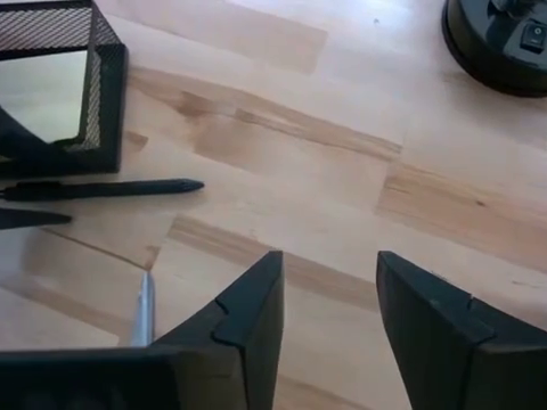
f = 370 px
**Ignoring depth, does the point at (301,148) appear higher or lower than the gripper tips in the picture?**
higher

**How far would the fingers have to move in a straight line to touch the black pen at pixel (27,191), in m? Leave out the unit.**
0.254

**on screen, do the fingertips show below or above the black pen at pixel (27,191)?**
below

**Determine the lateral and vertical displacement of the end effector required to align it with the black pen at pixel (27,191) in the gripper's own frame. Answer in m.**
left 0.204 / down 0.026

